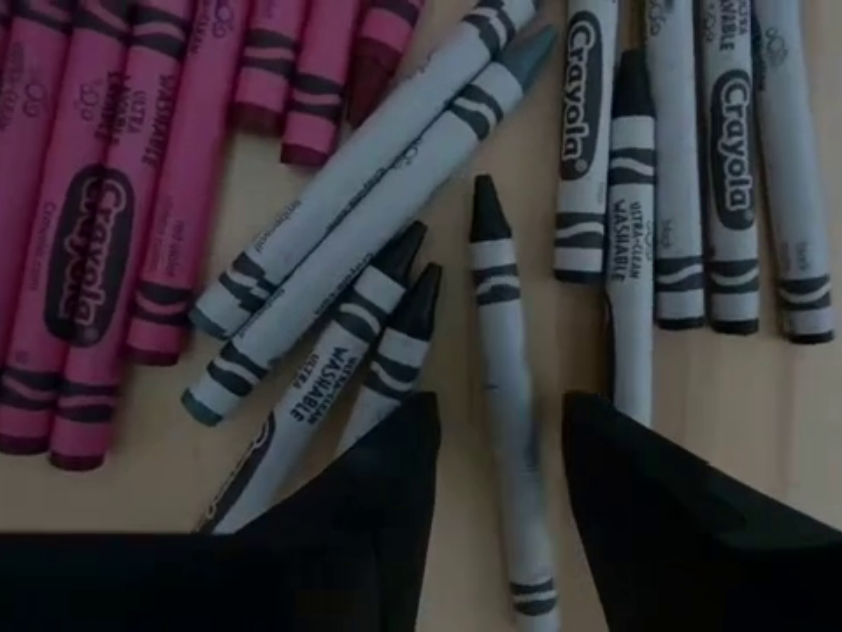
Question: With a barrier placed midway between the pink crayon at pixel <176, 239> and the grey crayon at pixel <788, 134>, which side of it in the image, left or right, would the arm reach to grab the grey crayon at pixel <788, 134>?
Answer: right

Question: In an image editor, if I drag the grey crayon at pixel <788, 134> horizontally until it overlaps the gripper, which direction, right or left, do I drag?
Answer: left

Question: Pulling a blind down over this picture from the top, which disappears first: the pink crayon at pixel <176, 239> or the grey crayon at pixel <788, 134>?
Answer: the grey crayon

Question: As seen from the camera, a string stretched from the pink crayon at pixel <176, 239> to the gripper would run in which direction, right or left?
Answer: right

